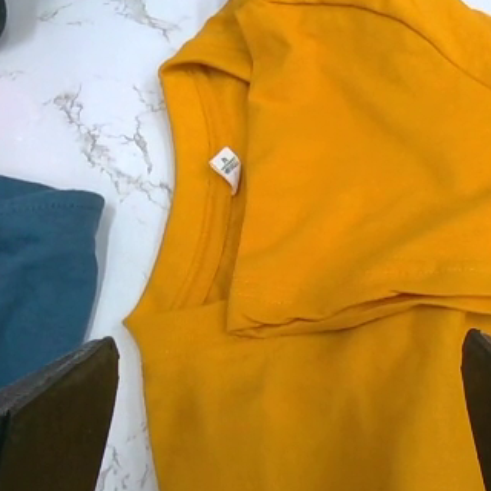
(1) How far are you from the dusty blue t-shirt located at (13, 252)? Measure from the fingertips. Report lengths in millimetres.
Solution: 138 mm
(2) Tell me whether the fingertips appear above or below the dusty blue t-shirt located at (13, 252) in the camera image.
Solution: below
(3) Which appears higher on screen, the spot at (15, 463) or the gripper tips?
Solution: the gripper tips
